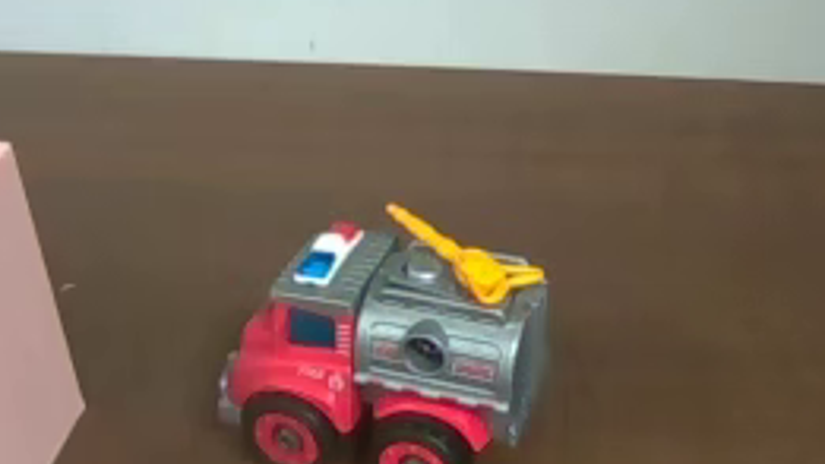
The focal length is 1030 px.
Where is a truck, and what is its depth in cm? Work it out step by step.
Pixel: (387, 361)
Edge pixels: (264, 306), (526, 417)
Apparent span = √((526 − 264)² + (417 − 306)²) = 285 px
Real span ≈ 8.7 cm
Depth = focal length × real span ÷ apparent span = 1030 × 8.7 ÷ 285 = 31.4 cm
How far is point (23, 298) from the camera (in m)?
0.310
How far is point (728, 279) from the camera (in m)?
0.443
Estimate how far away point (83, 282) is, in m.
0.421
